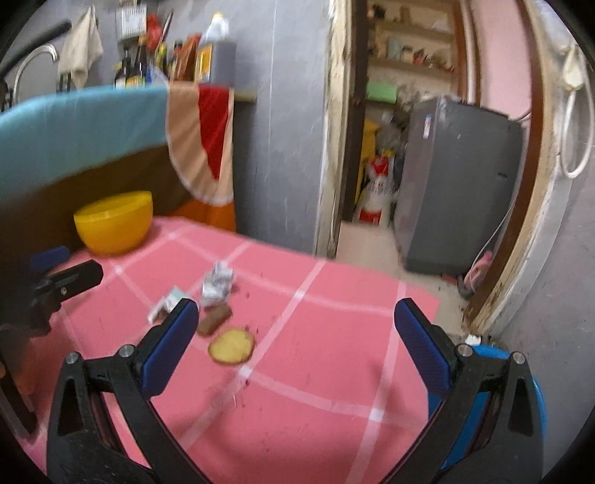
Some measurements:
the grey refrigerator @ (457, 182) depth estimate: 76.3 cm
Distance (the grey refrigerator @ (457, 182), the point at (105, 272)): 111.8 cm
the point at (280, 104) camera distance: 55.0 cm
depth at the point at (105, 272): 21.8 cm
farther one between the point at (272, 281) and the point at (292, 115): The point at (292, 115)
the point at (195, 105) range from camera: 36.6 cm
the point at (409, 367) distance from viewpoint: 14.1 cm
estimated depth of the point at (265, 356): 16.7 cm
